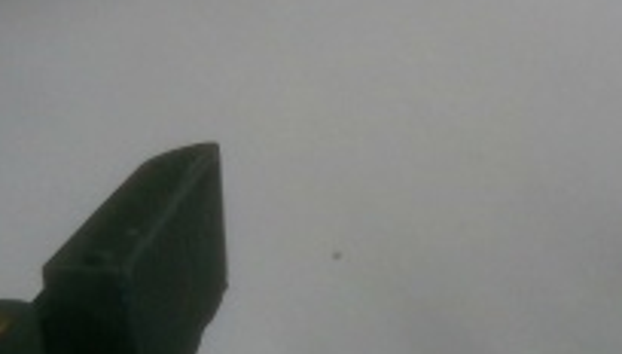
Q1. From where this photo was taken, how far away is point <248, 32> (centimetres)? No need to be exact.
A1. The camera is 28 centimetres from point <248, 32>.

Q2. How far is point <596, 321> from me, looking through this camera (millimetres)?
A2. Point <596, 321> sits about 187 millimetres away.

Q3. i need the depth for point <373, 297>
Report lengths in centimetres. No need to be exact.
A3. Roughly 20 centimetres from the viewpoint.

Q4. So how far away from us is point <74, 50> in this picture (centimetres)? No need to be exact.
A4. 29 centimetres from the camera.

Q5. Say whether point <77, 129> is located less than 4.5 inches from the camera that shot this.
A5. No

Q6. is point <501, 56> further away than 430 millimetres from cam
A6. No

